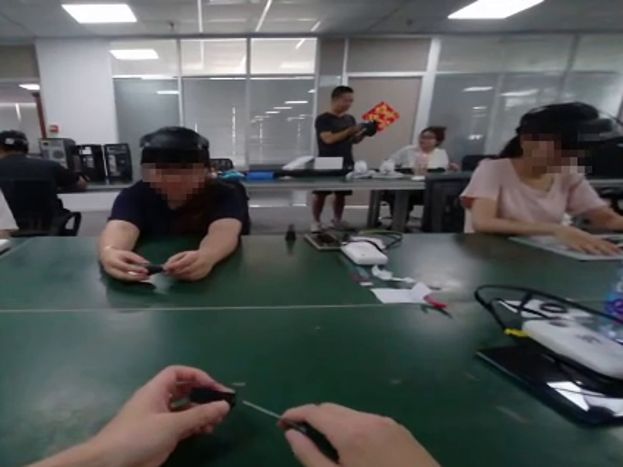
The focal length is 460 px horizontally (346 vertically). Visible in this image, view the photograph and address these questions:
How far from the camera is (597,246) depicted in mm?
1287

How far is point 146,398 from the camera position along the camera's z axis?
0.355 metres

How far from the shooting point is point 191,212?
123.5cm

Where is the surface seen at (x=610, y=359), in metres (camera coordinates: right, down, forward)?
(0.331, 0.194, 0.597)

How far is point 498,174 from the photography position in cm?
163.9

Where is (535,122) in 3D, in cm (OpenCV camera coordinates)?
(65.7, -44.6, 161.0)

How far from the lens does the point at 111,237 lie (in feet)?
3.337

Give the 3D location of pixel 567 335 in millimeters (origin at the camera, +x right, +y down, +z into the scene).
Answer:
(313, 173, 650)

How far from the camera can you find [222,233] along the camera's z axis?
108.3cm

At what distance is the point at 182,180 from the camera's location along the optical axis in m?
1.209

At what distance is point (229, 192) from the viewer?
1308 mm

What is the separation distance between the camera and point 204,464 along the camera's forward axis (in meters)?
0.355
